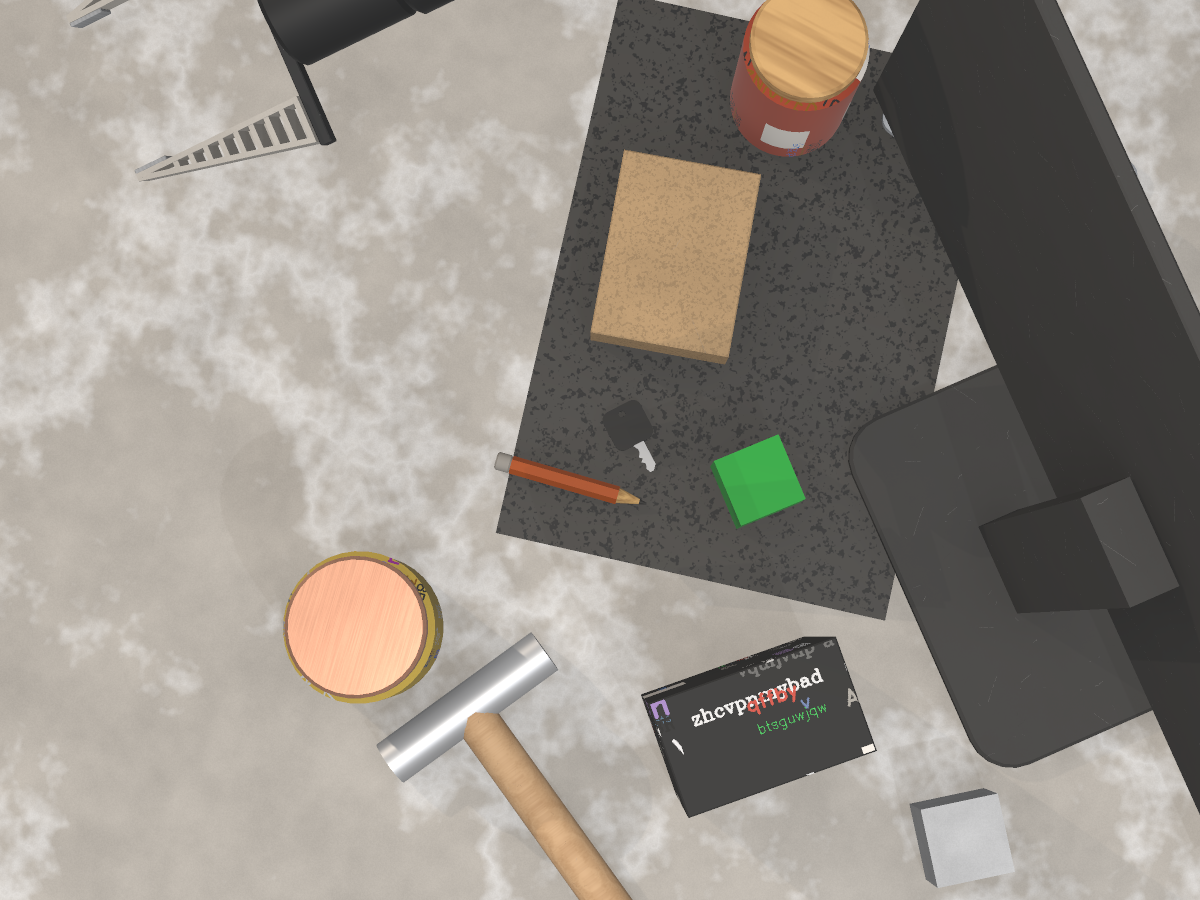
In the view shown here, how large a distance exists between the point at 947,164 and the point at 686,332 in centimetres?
21.6

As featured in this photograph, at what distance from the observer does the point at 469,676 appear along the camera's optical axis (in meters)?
1.289

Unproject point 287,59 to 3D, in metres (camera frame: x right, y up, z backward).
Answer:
(-0.152, 0.190, -1.073)

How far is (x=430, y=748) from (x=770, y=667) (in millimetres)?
239

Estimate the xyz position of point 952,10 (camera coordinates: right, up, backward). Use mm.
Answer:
(158, 196, -987)

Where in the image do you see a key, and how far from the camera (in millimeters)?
(630,430), 1298 millimeters

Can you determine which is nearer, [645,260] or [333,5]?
[333,5]

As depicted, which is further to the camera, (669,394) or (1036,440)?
(669,394)

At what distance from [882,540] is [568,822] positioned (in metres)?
0.245

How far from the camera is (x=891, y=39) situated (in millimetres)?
1322

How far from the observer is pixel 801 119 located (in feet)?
3.987

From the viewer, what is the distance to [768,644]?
1.292 m

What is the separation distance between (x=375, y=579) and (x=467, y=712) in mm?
112

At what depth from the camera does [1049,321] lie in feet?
3.440

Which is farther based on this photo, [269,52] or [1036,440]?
[269,52]

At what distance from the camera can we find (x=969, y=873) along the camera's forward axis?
1237 mm

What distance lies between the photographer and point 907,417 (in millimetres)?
1293

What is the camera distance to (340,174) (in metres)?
1.314
